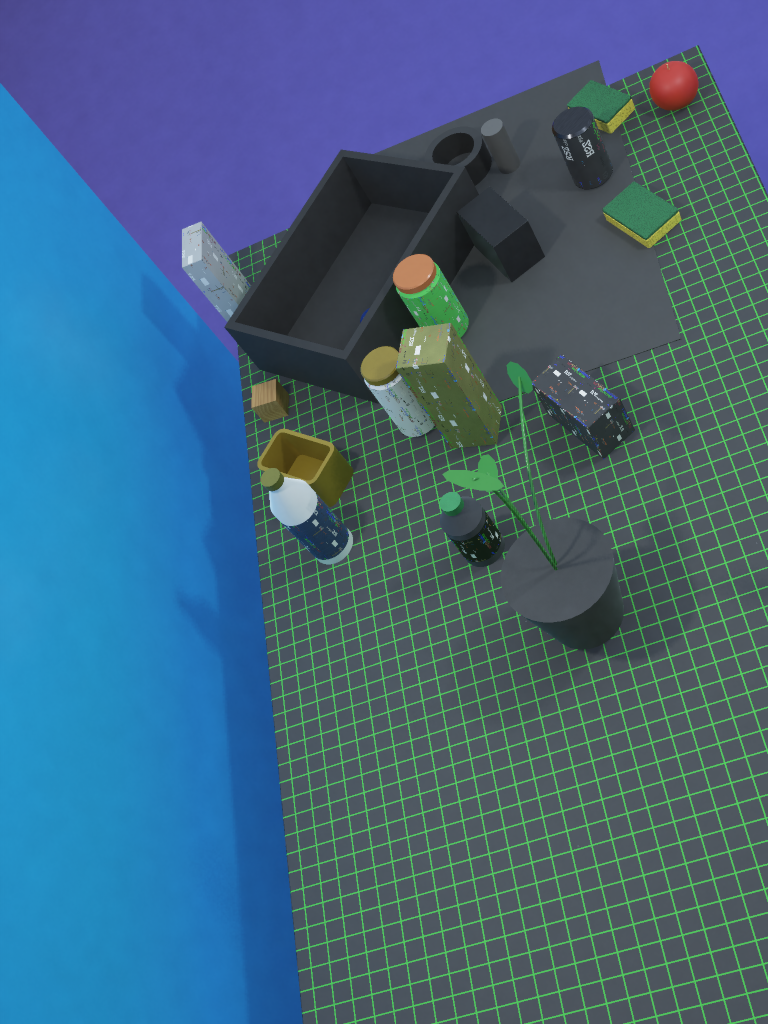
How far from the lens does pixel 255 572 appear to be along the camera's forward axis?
90.97 inches

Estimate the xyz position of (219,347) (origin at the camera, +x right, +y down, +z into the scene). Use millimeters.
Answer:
(-324, -324, 2546)

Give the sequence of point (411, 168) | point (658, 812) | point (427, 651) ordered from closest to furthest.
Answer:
1. point (658, 812)
2. point (427, 651)
3. point (411, 168)

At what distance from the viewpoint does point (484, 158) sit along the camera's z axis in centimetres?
217.4

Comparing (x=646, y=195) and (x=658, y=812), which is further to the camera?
(x=646, y=195)

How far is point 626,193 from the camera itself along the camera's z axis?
200.4 cm

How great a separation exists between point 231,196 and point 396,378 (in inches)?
90.69

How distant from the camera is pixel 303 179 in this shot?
12.695 feet

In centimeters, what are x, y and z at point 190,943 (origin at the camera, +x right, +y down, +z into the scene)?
(-24.8, 55.4, 166.2)

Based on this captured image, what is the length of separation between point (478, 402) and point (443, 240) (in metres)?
0.348

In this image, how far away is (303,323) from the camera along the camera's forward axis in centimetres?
219.2

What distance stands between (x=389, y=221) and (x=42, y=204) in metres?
0.582

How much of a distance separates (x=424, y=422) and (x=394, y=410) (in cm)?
5.8

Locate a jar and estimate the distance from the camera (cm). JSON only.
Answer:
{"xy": [394, 392], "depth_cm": 187.0}

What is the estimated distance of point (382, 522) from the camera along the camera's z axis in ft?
6.289

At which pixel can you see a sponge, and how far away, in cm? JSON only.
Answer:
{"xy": [604, 105], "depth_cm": 211.4}

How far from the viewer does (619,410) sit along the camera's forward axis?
5.791ft

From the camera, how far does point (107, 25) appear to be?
4784 millimetres

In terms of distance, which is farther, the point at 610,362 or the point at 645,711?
the point at 610,362
